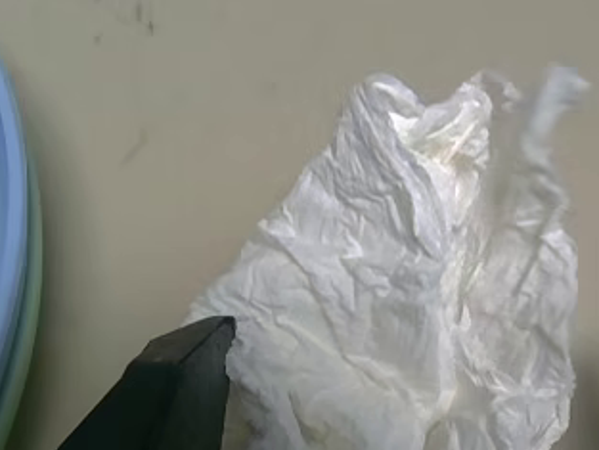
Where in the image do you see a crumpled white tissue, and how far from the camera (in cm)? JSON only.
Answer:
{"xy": [423, 357], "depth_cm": 11.9}

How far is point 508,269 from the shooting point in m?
0.12

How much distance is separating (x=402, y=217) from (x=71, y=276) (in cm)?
6.7

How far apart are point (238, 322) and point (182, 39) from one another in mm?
86

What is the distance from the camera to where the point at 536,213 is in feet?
0.42

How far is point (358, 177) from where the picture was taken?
0.436ft

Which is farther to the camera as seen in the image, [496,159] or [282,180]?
[282,180]

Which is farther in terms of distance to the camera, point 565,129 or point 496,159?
point 565,129

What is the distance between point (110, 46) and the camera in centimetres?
18.6

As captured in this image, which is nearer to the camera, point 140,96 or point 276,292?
point 276,292

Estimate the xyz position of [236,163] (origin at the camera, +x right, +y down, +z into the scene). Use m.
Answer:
(-0.013, -0.013, 0.167)

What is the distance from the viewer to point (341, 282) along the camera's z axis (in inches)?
4.99

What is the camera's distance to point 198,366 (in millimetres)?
105

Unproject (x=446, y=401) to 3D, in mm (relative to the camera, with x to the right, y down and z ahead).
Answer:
(24, 28, 118)

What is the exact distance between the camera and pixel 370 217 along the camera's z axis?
13.0 centimetres

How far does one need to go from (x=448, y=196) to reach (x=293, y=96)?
0.190 ft

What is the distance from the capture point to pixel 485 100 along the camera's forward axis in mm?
142

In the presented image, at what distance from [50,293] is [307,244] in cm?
5.4
